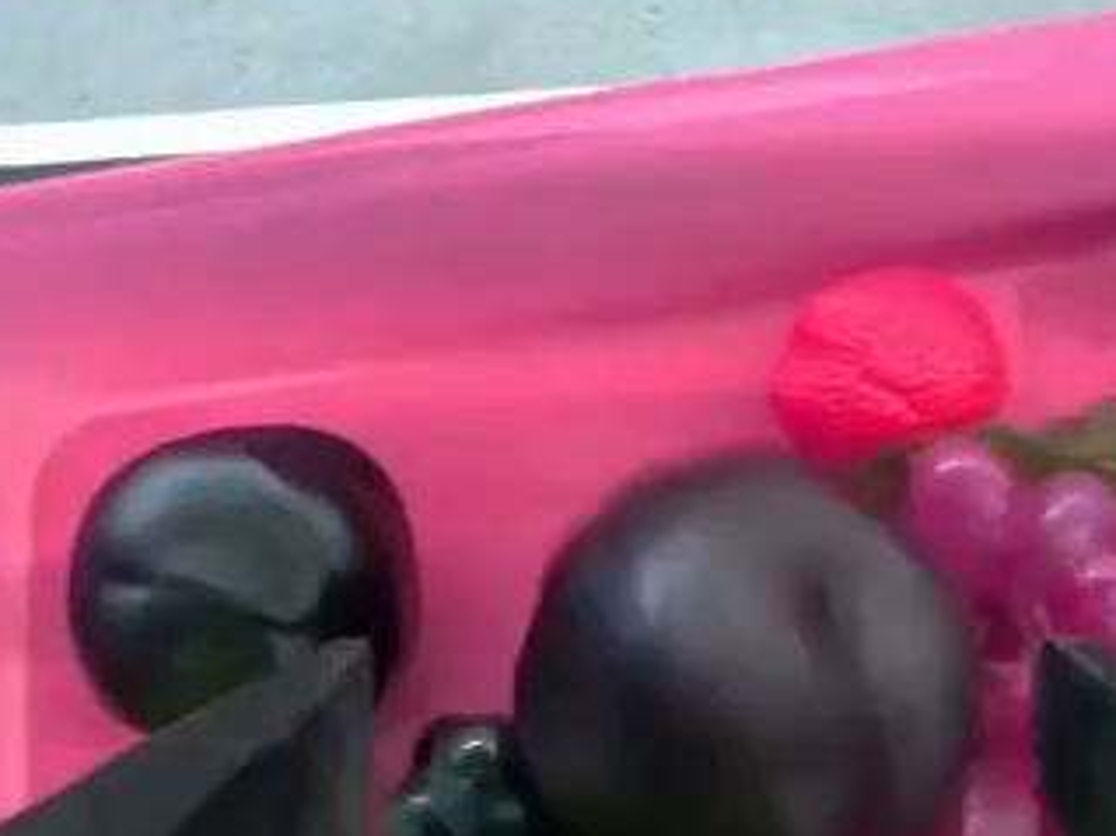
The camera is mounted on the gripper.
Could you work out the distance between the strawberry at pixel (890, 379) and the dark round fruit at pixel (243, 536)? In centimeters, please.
10.4 cm

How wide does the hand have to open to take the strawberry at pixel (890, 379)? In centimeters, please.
3.9 cm

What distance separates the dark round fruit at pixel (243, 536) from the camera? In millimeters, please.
166 mm

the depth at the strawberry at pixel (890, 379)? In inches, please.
7.2 in

